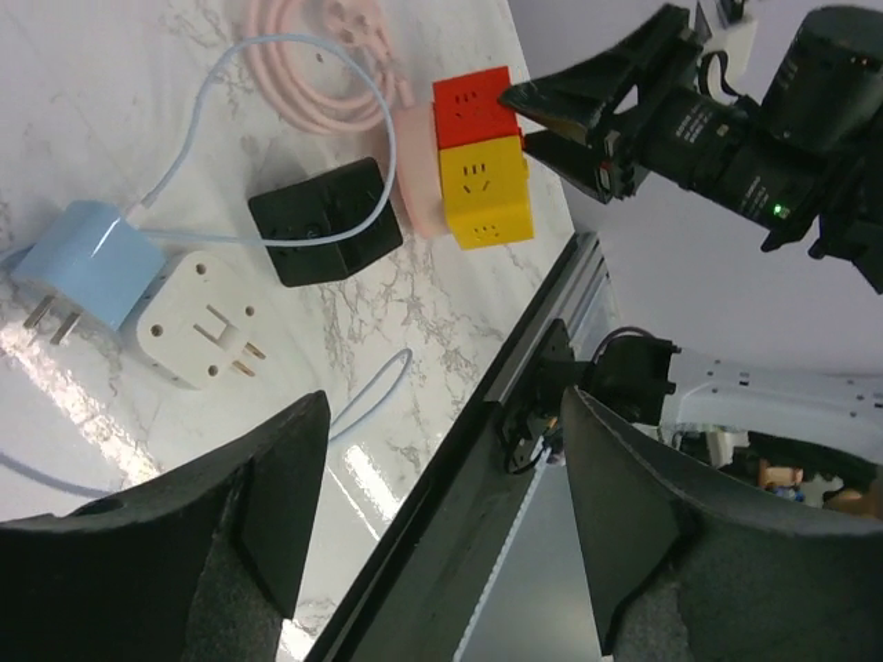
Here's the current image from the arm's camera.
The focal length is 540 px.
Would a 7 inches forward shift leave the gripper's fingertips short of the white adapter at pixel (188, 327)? no
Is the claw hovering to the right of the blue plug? yes
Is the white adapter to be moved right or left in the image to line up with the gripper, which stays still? right
